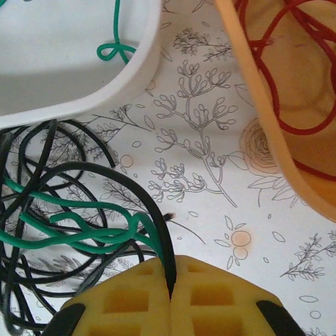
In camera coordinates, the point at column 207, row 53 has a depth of 0.180 m.
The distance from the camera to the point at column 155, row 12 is 0.118 m.
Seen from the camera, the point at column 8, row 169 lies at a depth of 0.204 m.
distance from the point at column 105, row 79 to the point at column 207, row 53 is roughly 0.072 m
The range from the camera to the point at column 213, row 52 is 0.180 m.
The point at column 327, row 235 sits 0.175 m from the camera.
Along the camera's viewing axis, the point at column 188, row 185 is 0.186 m out.
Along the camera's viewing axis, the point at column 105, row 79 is 0.190 m out.
